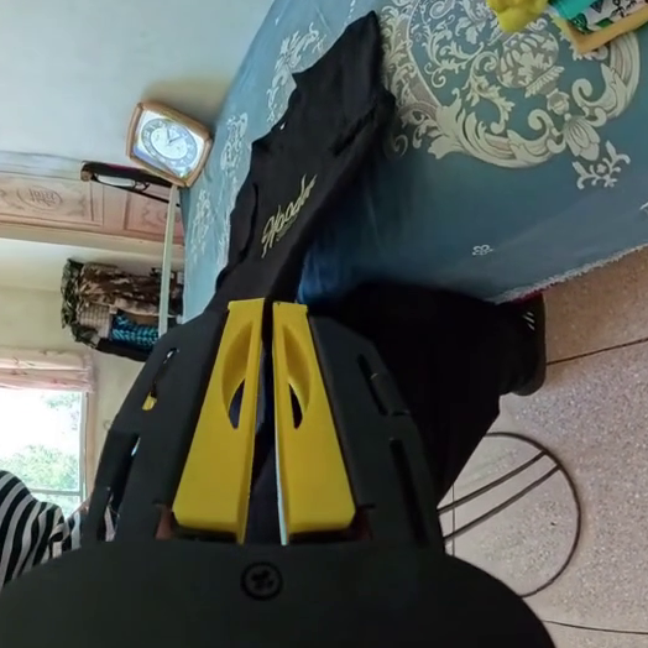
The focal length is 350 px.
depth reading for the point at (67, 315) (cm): 232.3
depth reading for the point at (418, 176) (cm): 37.4
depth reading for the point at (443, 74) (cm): 33.6
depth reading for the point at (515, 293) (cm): 54.7
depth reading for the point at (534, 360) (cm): 67.1
